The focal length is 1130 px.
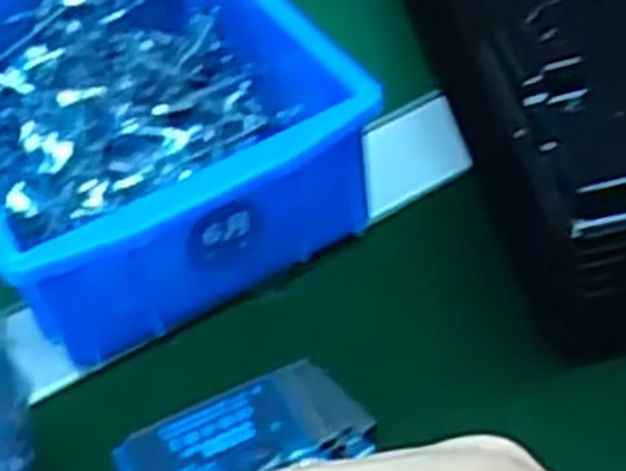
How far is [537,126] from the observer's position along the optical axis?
34.8cm

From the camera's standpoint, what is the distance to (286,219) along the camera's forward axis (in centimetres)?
38.5

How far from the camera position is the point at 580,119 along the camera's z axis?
0.34 meters

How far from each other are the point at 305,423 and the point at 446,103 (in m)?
0.18

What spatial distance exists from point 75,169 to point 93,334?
6.4 centimetres

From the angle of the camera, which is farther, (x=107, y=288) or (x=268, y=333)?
(x=268, y=333)

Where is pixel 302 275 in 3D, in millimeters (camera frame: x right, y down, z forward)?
(-4, 14, 405)

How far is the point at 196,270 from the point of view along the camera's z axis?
0.38 metres

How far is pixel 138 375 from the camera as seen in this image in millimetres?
391

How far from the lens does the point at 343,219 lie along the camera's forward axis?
0.40 meters

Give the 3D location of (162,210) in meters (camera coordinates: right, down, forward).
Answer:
(-0.048, -0.008, 0.360)

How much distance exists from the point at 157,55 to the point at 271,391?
0.16 metres

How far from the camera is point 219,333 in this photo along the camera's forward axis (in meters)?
0.40

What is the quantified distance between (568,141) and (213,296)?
0.437 ft

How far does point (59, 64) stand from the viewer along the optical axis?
1.483ft

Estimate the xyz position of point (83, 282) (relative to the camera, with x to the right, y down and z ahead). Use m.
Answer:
(-0.072, 0.015, 0.358)

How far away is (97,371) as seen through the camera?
0.38 meters

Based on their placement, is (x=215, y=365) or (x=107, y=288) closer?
(x=107, y=288)

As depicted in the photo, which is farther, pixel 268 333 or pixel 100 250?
pixel 268 333

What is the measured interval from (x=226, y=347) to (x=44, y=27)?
160 millimetres
